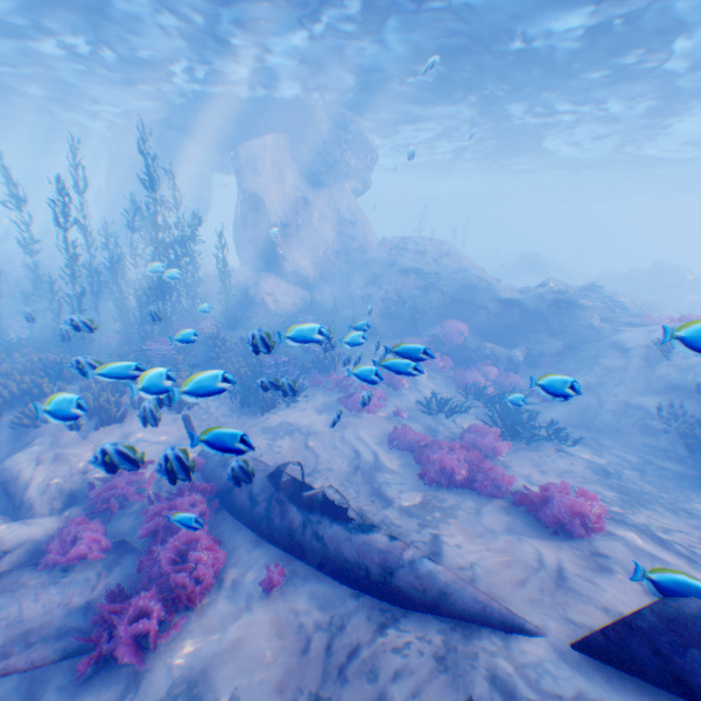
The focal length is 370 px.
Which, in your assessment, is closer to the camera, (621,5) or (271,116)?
(621,5)

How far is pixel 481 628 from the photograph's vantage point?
4.46 metres

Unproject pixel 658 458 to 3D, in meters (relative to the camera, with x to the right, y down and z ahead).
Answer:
(8.64, 3.04, 10.36)

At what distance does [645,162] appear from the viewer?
32.4m

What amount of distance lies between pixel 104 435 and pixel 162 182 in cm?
2859

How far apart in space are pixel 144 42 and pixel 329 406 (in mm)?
16998

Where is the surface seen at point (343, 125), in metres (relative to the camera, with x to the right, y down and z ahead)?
(-0.41, -13.53, 22.51)

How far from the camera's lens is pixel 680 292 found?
95.5ft

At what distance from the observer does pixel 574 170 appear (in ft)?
125

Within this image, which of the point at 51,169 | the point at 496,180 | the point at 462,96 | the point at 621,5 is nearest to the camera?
the point at 621,5

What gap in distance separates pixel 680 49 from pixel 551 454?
15730 millimetres

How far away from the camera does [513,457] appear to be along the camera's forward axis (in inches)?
404

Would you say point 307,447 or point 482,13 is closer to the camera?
point 307,447

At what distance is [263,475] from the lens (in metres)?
7.91

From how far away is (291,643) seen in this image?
4.83m

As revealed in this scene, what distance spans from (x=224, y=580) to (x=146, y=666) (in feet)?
4.70

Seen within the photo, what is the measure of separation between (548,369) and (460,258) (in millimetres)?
9691

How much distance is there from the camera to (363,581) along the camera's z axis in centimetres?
558

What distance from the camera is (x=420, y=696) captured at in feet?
12.4

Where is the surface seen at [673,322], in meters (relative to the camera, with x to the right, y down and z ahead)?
(12.67, -1.10, 14.50)

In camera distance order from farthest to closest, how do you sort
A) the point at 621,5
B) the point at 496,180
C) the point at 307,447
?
the point at 496,180 → the point at 621,5 → the point at 307,447

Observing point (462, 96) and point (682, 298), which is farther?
point (682, 298)

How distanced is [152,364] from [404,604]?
11382mm
